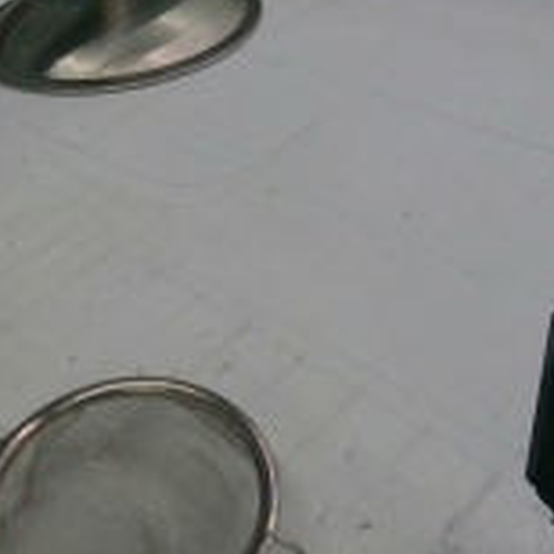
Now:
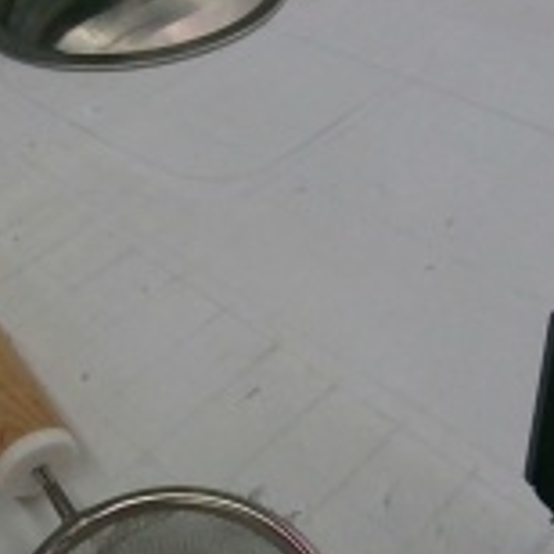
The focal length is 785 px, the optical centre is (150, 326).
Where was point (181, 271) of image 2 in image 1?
[161, 265]
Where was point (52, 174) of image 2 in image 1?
[42, 185]
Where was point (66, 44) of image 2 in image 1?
[55, 72]
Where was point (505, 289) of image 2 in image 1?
[457, 270]
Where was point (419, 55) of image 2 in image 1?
[381, 71]
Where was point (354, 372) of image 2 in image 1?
[318, 346]
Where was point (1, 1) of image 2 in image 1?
out of view
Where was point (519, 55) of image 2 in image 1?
[473, 68]
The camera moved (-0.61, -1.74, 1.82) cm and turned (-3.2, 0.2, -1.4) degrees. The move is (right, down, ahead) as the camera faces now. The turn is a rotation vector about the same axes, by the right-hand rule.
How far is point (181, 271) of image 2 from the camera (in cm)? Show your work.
Same point in image 1: (161, 265)
Lens distortion: small
Without the rotation = (161, 265) rotated by (3.2, -0.2, 1.4) degrees = (160, 221)
Parallax in y = 221 - 271 = -50 px
Pixels from centre = 221 - 326 = -105 px
Depth = (focal length * move down - pixels from centre * move ahead) / parallax = (785 * (-1.74) - (-105) * 1.82) / (-50) = (-1365.9 - (-191.1)) / (-50) = -1174.8 / (-50) = 23.5 cm
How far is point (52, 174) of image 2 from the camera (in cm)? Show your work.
Same point in image 1: (42, 185)
Lens distortion: small
Without the rotation = (42, 185) rotated by (3.2, -0.2, 1.4) degrees = (42, 136)
Parallax in y = 136 - 174 = -38 px
Pixels from centre = 136 - 326 = -190 px
Depth = (focal length * move down - pixels from centre * move ahead) / parallax = (785 * (-1.74) - (-190) * 1.82) / (-38) = (-1365.9 - (-345.8)) / (-38) = -1020.1 / (-38) = 26.8 cm
